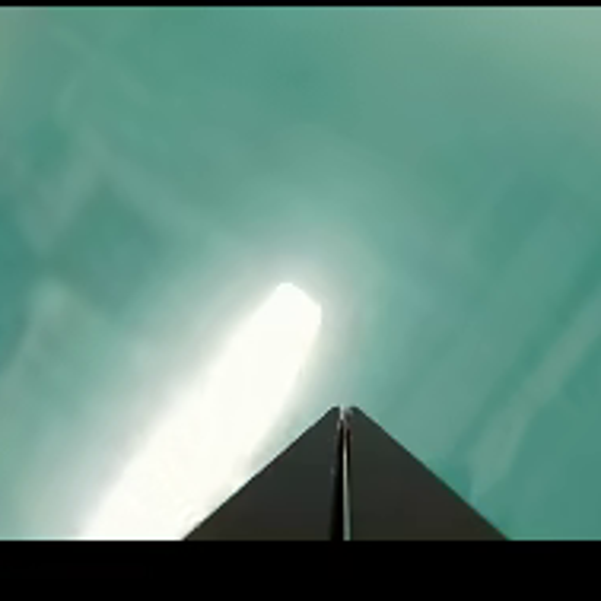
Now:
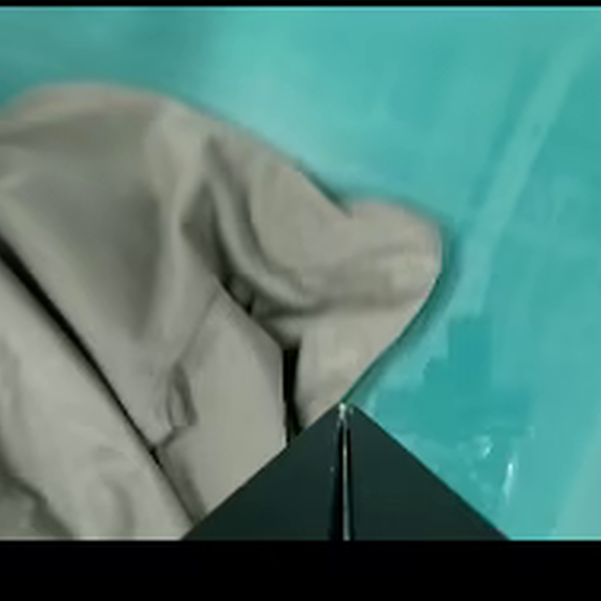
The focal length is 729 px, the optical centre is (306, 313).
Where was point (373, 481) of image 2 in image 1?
on the gripper
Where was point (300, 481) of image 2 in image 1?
on the gripper
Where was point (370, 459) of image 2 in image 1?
on the gripper
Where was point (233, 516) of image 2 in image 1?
on the gripper
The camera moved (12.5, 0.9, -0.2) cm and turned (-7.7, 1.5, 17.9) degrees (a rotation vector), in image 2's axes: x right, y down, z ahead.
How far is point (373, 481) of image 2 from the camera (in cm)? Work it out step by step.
Same point in image 1: it moves with the camera, so can't triangulate
Depth: about 12.7 cm
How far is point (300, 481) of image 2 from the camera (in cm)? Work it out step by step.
Same point in image 1: it moves with the camera, so can't triangulate
Depth: about 12.7 cm
